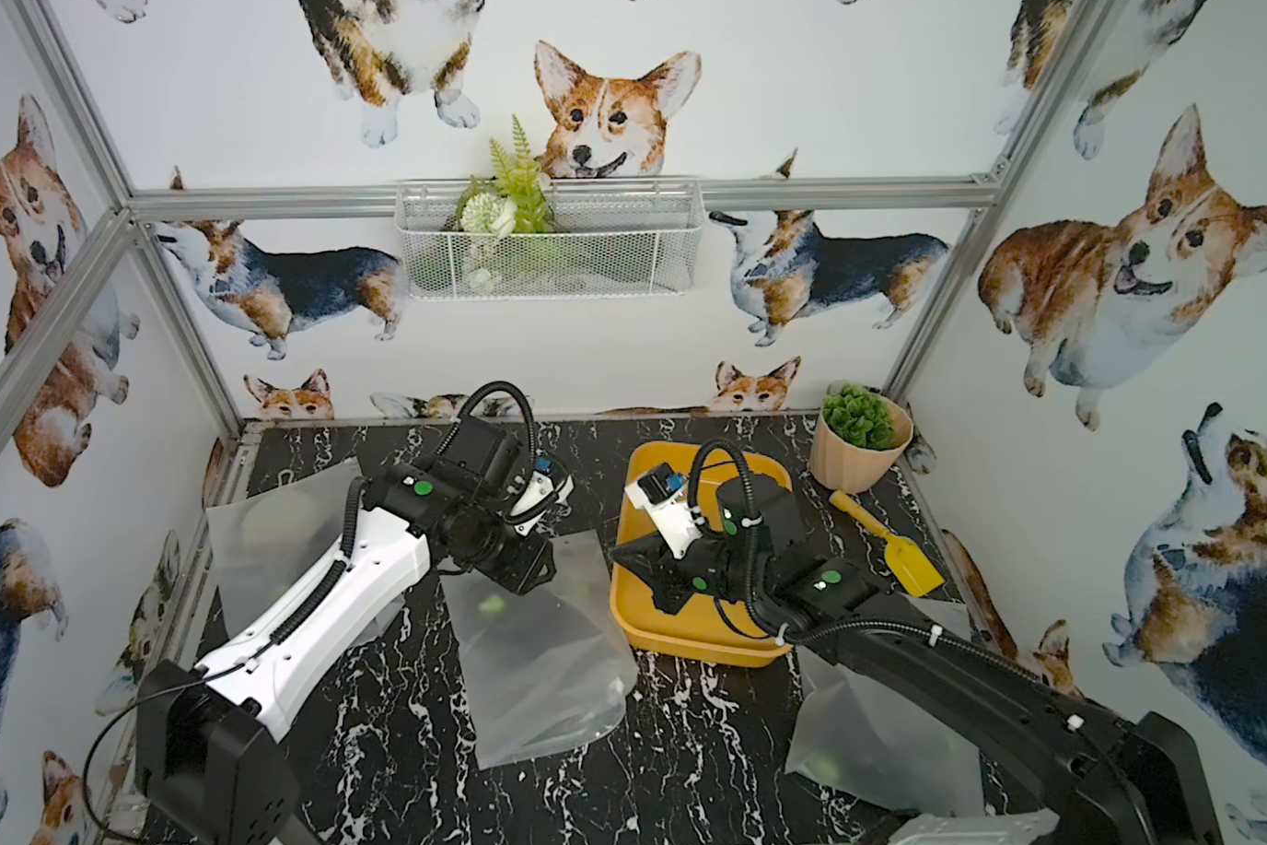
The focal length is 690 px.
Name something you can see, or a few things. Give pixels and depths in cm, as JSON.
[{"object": "yellow plastic scoop", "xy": [907, 562], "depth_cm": 102.3}, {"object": "artificial fern and flower", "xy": [511, 200], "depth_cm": 83.4}, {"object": "aluminium frame post", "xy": [117, 240], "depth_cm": 92.0}, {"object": "pink pot green plant", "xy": [860, 435], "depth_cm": 105.7}]
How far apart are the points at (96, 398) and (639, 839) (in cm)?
86.2
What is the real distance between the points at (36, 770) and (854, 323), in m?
1.288
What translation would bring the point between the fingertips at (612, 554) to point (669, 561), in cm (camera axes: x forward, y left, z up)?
-9.5, -4.8, 0.3
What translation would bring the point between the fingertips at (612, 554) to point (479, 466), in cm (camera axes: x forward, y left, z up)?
-17.4, 14.1, 9.8
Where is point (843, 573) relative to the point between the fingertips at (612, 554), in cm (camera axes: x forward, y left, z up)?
-19.6, -18.0, 0.4
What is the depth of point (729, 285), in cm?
109.4
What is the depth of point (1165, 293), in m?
0.741
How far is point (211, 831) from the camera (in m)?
0.448
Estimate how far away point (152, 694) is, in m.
0.437
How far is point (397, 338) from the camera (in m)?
1.149
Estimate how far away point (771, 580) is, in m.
0.614
